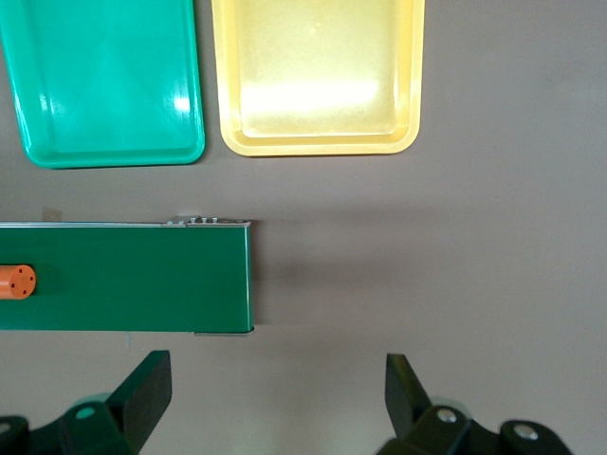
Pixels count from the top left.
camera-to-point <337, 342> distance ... 583mm
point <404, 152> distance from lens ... 517mm
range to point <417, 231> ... 542mm
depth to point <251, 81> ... 501mm
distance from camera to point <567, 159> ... 516mm
